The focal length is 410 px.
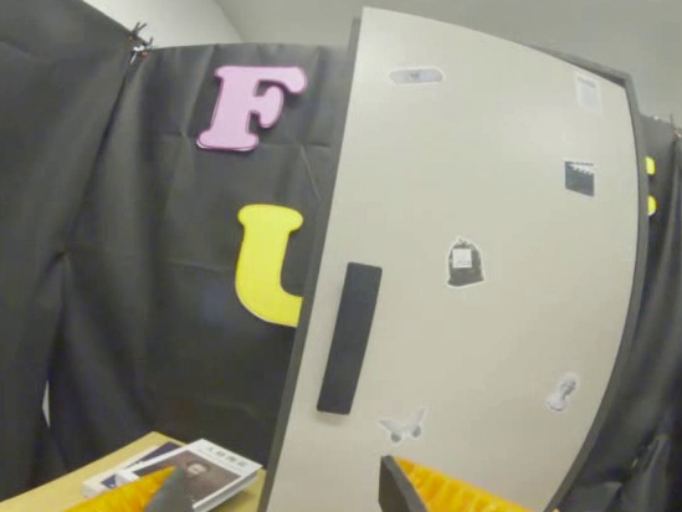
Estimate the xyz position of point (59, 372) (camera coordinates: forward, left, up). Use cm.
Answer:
(91.7, 83.2, -39.2)

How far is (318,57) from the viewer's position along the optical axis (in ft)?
3.60

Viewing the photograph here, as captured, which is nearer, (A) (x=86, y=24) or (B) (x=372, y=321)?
(B) (x=372, y=321)

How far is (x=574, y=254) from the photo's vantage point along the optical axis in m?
0.40

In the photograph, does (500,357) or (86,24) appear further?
(86,24)

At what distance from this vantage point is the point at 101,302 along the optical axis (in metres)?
0.96

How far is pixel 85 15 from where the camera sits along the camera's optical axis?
0.90 m

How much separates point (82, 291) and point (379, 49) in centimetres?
103.2

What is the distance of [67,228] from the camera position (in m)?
0.96

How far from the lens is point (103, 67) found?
102.1 centimetres

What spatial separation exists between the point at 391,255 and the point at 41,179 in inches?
39.60

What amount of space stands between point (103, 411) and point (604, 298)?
1.22 meters

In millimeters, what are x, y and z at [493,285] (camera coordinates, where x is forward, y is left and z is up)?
(408, -167, -33)

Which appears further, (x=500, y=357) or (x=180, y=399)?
(x=180, y=399)

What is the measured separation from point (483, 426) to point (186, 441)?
0.87 m

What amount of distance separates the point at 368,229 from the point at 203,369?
742 millimetres

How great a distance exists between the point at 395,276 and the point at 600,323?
261 millimetres

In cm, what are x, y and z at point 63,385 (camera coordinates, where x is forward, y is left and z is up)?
(91.9, 82.2, -44.3)

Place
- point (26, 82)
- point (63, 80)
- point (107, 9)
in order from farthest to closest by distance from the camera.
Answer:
point (107, 9), point (63, 80), point (26, 82)

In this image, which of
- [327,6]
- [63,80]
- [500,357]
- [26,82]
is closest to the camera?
[500,357]

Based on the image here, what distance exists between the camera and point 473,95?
431 mm

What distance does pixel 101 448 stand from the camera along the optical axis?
35.62 inches

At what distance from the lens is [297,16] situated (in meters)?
2.26
